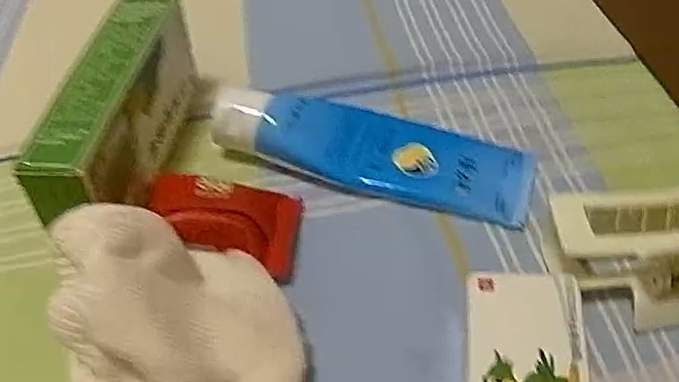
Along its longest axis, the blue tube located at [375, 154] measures 135 mm.
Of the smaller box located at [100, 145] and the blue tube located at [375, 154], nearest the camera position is the smaller box.
